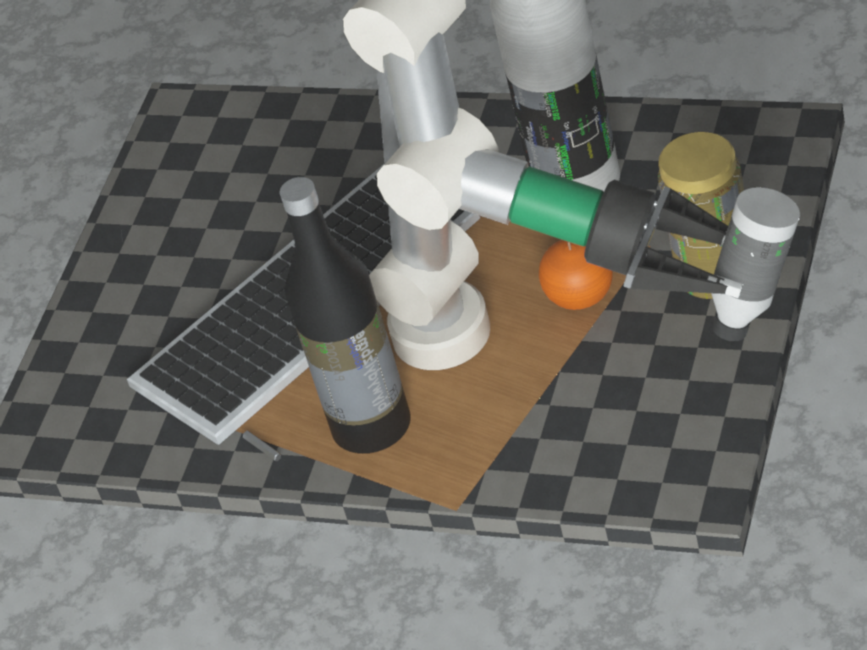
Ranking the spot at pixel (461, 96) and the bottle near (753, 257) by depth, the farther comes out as the spot at pixel (461, 96).
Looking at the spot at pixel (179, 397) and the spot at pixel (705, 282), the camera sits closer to the spot at pixel (705, 282).
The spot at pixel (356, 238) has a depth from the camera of 2.76 m.
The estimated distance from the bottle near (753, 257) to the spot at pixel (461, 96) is 0.69 m.
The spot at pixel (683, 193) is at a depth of 2.54 m.
